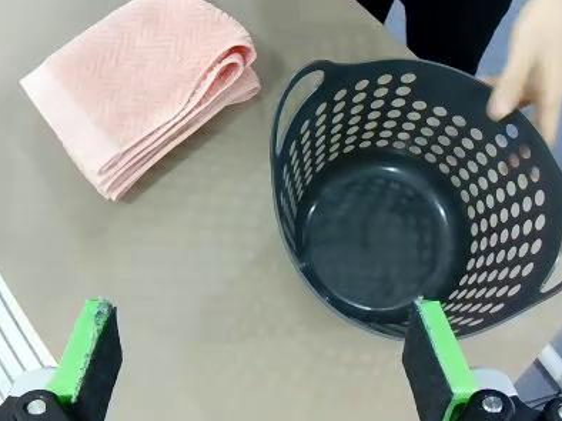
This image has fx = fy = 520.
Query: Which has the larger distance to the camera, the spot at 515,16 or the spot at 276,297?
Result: the spot at 515,16
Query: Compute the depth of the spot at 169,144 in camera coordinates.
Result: Roughly 59.4 centimeters.
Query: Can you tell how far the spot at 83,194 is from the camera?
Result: It's about 60.3 centimeters away.
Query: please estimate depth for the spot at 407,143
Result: Approximately 55.7 centimeters.
